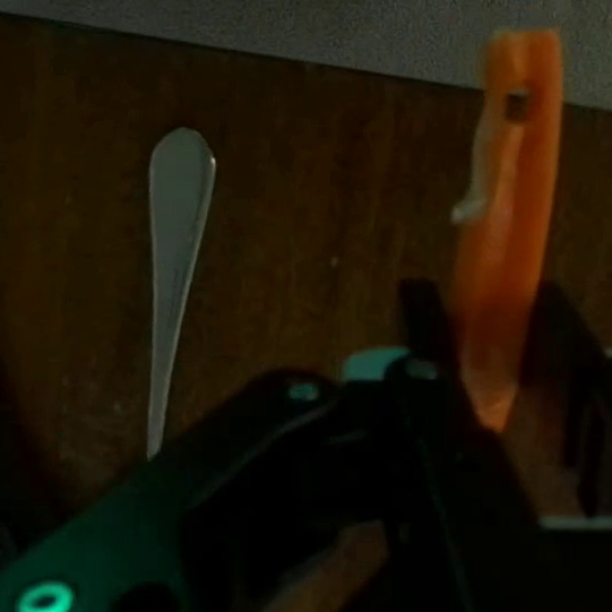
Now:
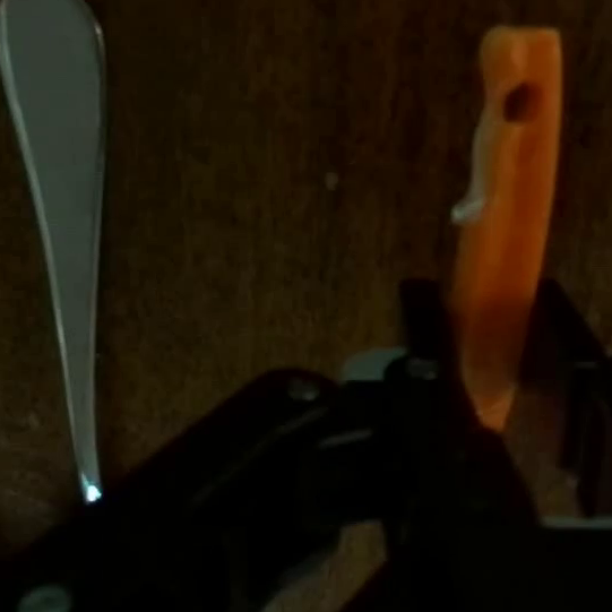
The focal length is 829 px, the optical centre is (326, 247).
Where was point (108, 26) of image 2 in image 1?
[218, 160]
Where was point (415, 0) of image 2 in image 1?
[393, 165]
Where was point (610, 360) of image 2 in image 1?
on the gripper
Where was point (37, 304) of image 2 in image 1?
[138, 326]
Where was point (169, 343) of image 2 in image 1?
[219, 358]
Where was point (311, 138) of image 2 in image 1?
[326, 236]
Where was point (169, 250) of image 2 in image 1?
[229, 297]
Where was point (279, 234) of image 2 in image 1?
[299, 292]
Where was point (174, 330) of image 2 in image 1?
[224, 350]
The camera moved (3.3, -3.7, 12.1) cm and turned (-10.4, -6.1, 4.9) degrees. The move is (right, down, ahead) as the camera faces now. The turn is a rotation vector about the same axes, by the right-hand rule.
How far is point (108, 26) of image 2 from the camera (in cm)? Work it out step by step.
Match in image 1: (218, 160)
Lens distortion: small
Without the rotation = (218, 160) rotated by (10.4, 6.1, -4.9) degrees = (291, 11)
Parallax in x = 291 - 108 = 183 px
Pixels from centre = 291 - 326 = -35 px
Depth = (focal length * move right - pixels from centre * move ahead) / parallax = (829 * 3.3 - (-35) * 12.1) / 183 = (2735.7 - (-423.5)) / 183 = 3159.2 / 183 = 17.3 cm
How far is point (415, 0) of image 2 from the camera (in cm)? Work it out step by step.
Match in image 1: (393, 165)
Lens distortion: small
Without the rotation = (393, 165) rotated by (10.4, 6.1, -4.9) degrees = (473, -3)
Parallax in x = 473 - 415 = 58 px
Pixels from centre = 473 - 326 = 147 px
Depth = (focal length * move right - pixels from centre * move ahead) / parallax = (829 * 3.3 - 147 * 12.1) / 58 = (2735.7 - 1778.7) / 58 = 957 / 58 = 16.5 cm
